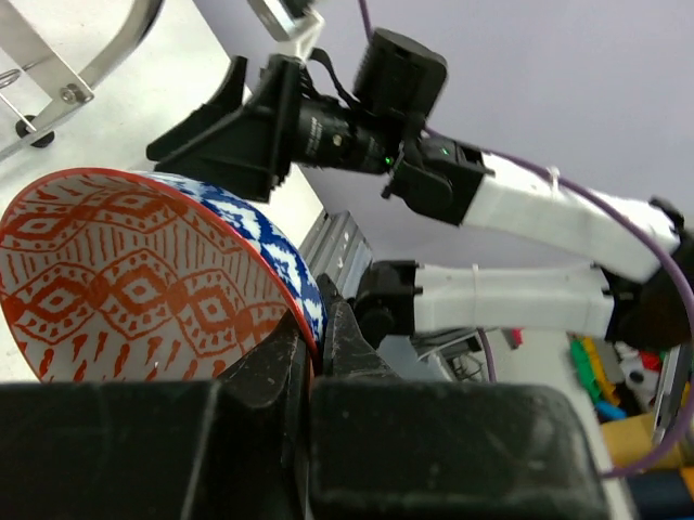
| pixel (x=504, y=80) depth (from camera) | 23.8 inches |
| camera range gap pixel (x=677, y=79) over pixel (x=286, y=389) | 19.2 inches |
| pixel (x=585, y=158) depth (from camera) | 25.2 inches |
| sensor-to-pixel (x=419, y=223) distance | 29.9 inches |
| pixel (x=621, y=230) depth value | 14.6 inches |
| estimated depth of pixel (x=521, y=63) | 23.2 inches |
| pixel (x=521, y=63) / pixel (x=677, y=79) distance | 8.0 inches |
